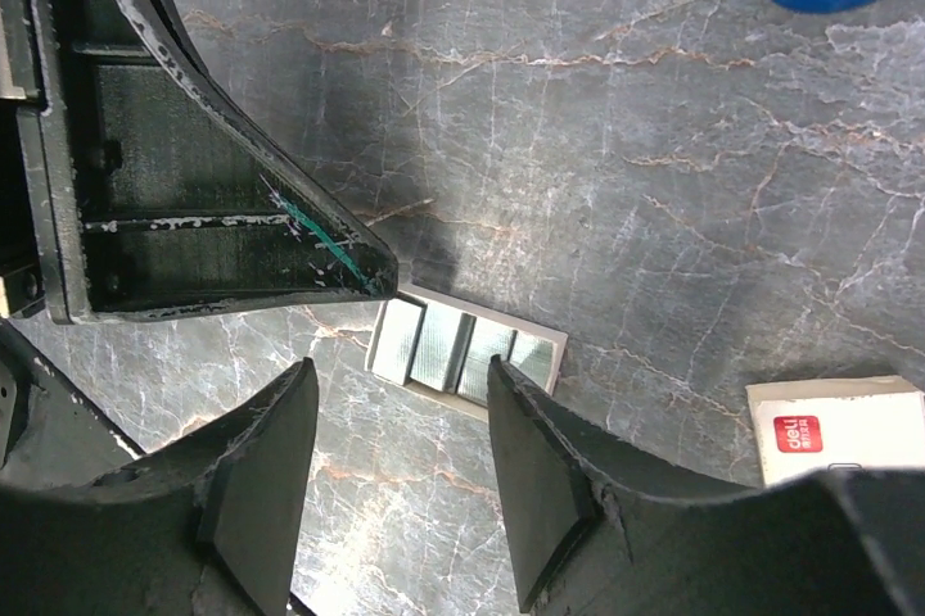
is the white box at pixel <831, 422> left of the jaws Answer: No
